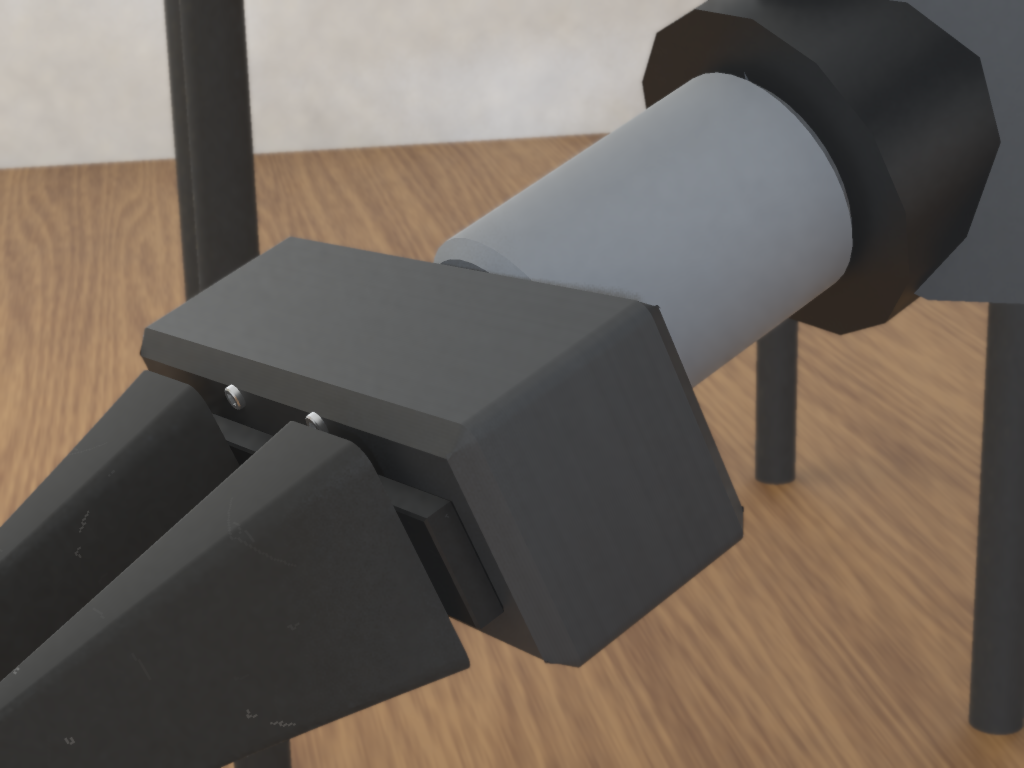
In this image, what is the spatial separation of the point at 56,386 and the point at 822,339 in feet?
2.090

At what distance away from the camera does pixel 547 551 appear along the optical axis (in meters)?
0.338

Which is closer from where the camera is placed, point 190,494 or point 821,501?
point 190,494

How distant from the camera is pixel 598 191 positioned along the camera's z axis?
15.76 inches

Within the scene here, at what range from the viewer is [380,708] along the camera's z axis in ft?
3.658

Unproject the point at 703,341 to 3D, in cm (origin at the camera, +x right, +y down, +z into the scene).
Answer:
(3.7, -0.8, 40.3)

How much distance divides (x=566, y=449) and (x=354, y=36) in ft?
7.479

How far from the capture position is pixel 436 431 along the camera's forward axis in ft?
1.095

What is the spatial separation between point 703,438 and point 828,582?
3.057 ft

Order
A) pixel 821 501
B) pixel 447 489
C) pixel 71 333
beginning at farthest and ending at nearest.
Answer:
pixel 71 333, pixel 821 501, pixel 447 489

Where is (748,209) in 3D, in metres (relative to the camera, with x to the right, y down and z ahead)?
(0.046, -0.034, 0.404)

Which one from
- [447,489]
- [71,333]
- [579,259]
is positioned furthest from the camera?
[71,333]

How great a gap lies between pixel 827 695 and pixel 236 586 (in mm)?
818

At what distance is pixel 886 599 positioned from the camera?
1237 mm

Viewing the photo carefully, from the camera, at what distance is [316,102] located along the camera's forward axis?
8.463 feet

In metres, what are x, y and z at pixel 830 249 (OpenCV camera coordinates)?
(0.064, -0.027, 0.417)

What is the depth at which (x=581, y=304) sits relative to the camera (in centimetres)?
35.1

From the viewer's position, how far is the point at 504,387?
33.4cm

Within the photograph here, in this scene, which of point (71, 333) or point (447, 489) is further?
point (71, 333)

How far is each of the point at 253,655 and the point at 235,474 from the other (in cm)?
3.2

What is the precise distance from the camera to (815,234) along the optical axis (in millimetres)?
412

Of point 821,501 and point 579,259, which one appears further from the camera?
point 821,501

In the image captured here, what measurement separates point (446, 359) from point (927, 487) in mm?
1103
